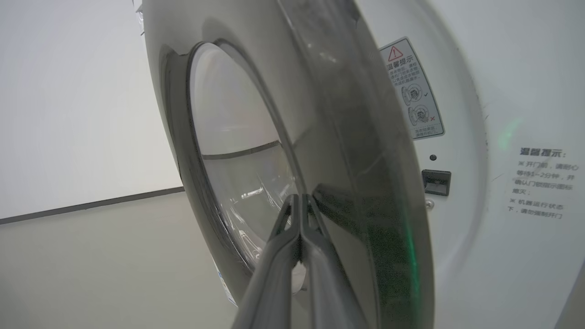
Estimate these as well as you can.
Estimate depth: the warning sticker at (411, 91). (in cm) Use a full sentence.
The warning sticker at (411, 91) sits 19.6 centimeters from the camera.
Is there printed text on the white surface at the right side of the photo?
Yes, there is dark printed text on the white surface at the right.
Let me know how far beyond the spot at pixel (513, 123) the washing machine at (480, 255) sits along the viewing direction. (in cm) Use a full sentence.
The washing machine at (480, 255) is more remote from the camera than the spot at pixel (513, 123) by 4.6 centimeters.
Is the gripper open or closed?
Nearly closed
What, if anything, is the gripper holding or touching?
Apparently the round door's rim
